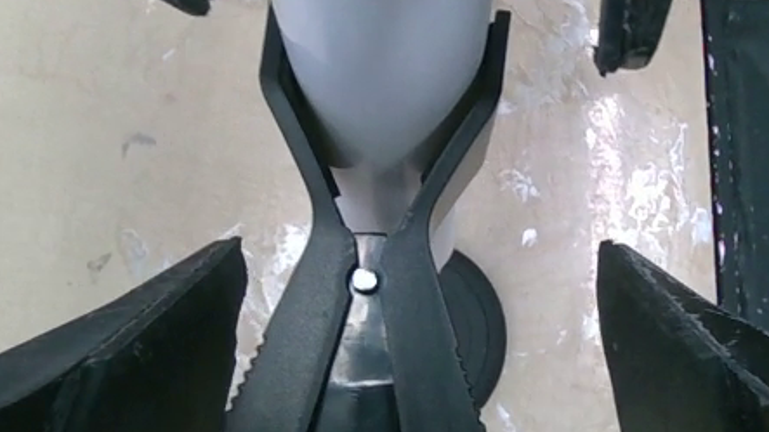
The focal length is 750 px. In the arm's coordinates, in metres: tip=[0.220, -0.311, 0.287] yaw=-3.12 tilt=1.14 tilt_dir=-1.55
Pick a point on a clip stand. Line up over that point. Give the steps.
Clip stand: pixel (379, 363)
Where the gripper would land: (419, 259)
Gap right in the picture: about -0.005 m
Gap up in the picture: about -0.020 m
Picture right, in the arm's axes = (cos(yaw), sin(yaw)) = (cos(-3.12), sin(-3.12)) = (-1.000, -0.022)
Picture up, in the arm's axes = (-sin(yaw), cos(yaw)) = (0.022, -1.000)
Move = gap right * picture right + gap up * picture up = -0.005 * (-1.000, -0.022) + (-0.020) * (0.022, -1.000) = (0.005, 0.020) m
New position = tip + move = (0.220, -0.311) + (0.005, 0.020) = (0.225, -0.291) m
Length of the move = sqrt(0.005^2 + 0.020^2) = 0.021 m
Lined up before the move (within 0.02 m)? 0.021 >= 0.02, so no
